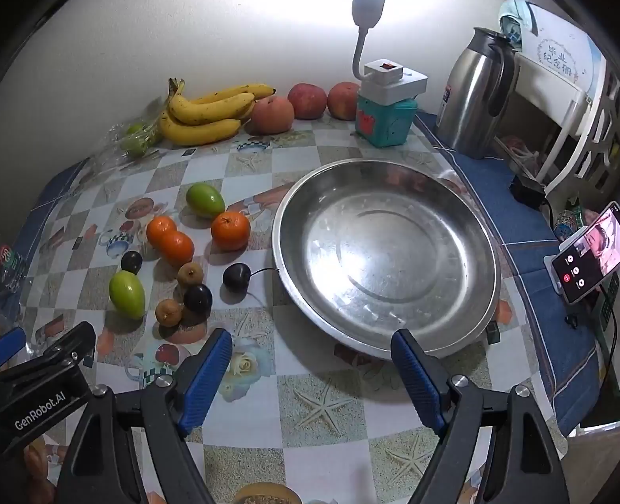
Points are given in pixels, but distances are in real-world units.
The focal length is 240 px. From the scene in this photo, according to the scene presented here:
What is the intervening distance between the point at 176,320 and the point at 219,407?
8.5cm

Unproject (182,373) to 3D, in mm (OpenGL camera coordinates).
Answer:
(-47, -43, -71)

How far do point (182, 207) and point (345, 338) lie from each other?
0.826 ft

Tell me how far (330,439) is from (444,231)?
0.812 ft

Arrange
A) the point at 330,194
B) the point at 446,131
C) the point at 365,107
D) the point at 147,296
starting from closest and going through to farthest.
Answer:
the point at 147,296
the point at 330,194
the point at 365,107
the point at 446,131

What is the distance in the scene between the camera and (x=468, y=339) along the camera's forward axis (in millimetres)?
154

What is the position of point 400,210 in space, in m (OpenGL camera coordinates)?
(0.108, 0.050, -0.273)

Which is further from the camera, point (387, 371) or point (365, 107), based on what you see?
point (365, 107)

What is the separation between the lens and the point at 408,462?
0.126m

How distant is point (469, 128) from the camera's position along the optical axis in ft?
1.103

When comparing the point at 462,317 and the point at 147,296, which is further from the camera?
the point at 147,296

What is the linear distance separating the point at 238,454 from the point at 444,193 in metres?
0.340

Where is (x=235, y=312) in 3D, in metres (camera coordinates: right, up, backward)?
(-0.066, -0.053, -0.202)

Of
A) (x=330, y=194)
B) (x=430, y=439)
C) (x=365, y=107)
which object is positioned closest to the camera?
(x=430, y=439)

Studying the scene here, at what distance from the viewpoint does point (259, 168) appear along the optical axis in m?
0.314

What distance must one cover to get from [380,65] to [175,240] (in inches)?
12.75

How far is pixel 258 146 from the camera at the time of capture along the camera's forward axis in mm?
345

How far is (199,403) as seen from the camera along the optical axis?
0.218ft

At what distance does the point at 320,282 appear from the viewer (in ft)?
0.715

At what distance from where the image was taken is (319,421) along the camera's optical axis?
151mm

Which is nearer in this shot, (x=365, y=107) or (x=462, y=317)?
(x=462, y=317)

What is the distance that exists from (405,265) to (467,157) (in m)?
0.312

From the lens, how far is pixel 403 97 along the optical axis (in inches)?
10.95
